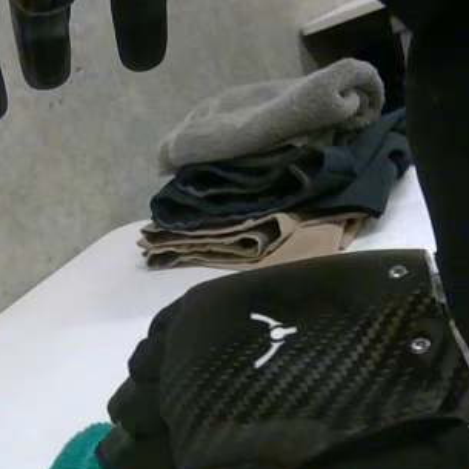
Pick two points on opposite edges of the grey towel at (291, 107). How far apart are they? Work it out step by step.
True size ≈ 22.0 cm
Endpoints: (164, 138), (382, 86)
Size in pixels = √((382 − 164)² + (138 − 86)²) = 224 px
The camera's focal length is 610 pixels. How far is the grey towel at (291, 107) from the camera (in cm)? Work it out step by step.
Depth = focal length × true size / size in pixels = 610 × 22.0 / 224 = 59.9 cm
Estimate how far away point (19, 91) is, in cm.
83.5
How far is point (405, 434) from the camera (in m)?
0.174
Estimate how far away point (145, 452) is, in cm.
20.8
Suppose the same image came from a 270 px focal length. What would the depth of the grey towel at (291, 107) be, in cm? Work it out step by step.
Depth = focal length × true size / size in pixels = 270 × 22.0 / 224 = 26.5 cm
